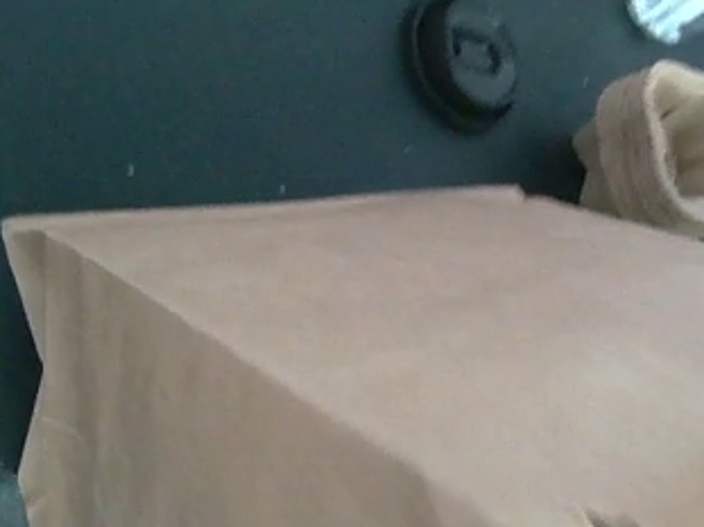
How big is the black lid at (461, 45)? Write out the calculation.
True span ≈ 7.6 cm
Opposite edges: (461, 1), (461, 127)
Apparent span = 127 - 1 = 126 px
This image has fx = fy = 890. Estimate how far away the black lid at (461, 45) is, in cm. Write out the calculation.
Depth = focal length * true span / apparent span = 890 * 7.6 / 126 = 53.7 cm
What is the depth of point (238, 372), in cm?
18.7
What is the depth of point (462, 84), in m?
0.53
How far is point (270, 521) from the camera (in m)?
0.17
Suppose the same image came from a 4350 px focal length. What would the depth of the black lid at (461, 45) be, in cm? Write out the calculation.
Depth = focal length * true span / apparent span = 4350 * 7.6 / 126 = 262.4 cm
